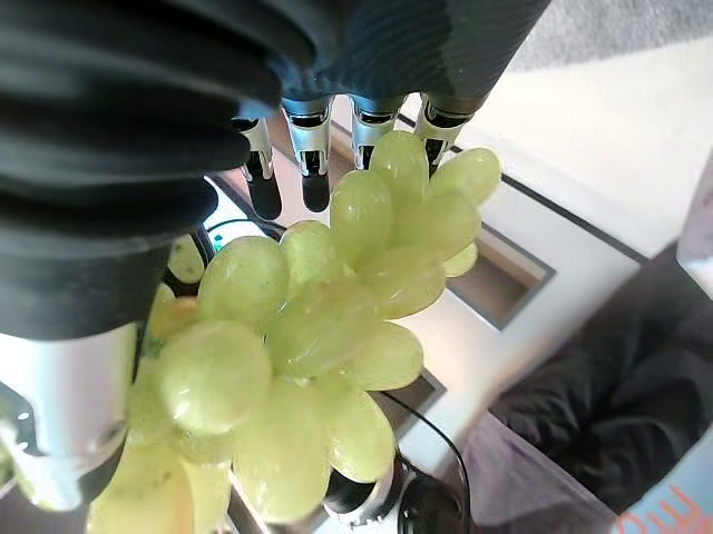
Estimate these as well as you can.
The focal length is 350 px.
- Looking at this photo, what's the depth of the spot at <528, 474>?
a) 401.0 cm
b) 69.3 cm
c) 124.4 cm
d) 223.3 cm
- b
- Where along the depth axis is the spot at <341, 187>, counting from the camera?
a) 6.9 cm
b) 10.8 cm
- b
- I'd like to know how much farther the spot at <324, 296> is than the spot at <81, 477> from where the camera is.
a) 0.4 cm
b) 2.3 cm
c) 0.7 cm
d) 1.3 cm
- b
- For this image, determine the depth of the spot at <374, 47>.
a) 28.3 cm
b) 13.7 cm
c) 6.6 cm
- c
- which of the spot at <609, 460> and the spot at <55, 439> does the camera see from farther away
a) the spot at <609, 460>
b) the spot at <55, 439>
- a
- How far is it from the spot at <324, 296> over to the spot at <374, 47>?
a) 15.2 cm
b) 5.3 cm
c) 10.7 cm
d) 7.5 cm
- b
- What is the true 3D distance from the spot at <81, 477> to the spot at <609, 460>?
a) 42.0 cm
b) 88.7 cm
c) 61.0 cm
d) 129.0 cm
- b
